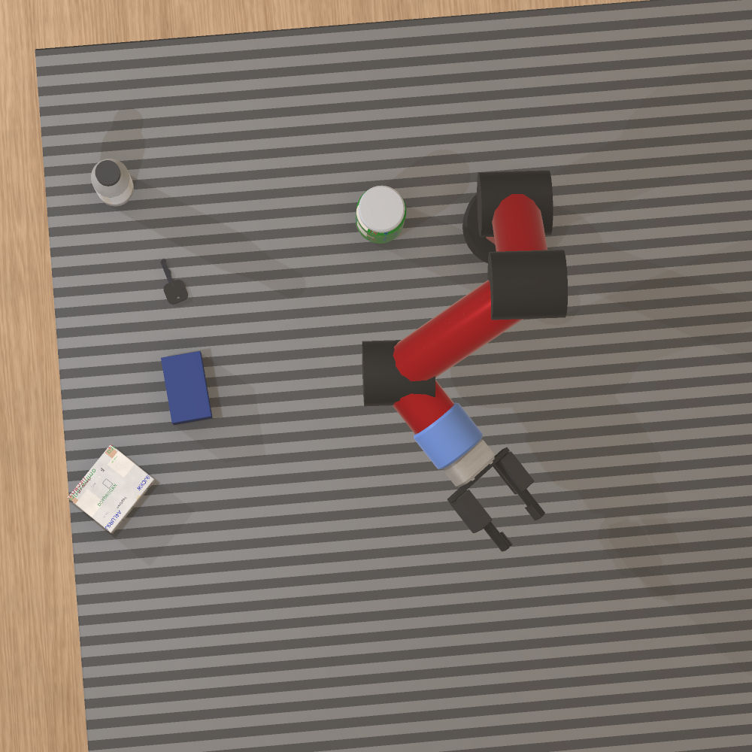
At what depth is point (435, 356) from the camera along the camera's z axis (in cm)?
286.8

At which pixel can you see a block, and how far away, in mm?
(186, 388), 3063 mm

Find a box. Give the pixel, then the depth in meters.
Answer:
(111, 489), 3.059 meters

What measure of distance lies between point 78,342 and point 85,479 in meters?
0.175

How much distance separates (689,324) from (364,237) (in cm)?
42.4

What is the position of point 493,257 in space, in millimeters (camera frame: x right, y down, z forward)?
(132, -133, 2779)

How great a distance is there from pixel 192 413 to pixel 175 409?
21 mm

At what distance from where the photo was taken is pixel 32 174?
3.803m

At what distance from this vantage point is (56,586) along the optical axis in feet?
12.305

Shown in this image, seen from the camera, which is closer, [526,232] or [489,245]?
[526,232]

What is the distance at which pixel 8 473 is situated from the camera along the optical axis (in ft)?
12.347

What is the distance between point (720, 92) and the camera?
10.329 feet

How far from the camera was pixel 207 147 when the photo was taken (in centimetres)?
312.6

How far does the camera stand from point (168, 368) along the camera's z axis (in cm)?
306.5

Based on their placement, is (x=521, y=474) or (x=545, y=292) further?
(x=521, y=474)

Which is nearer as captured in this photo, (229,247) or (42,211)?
(229,247)

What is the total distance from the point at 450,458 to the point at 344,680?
34.7 cm

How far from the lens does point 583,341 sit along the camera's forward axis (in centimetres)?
311.7

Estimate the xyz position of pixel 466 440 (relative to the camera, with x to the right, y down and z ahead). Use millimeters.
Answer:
(106, 76, 2914)
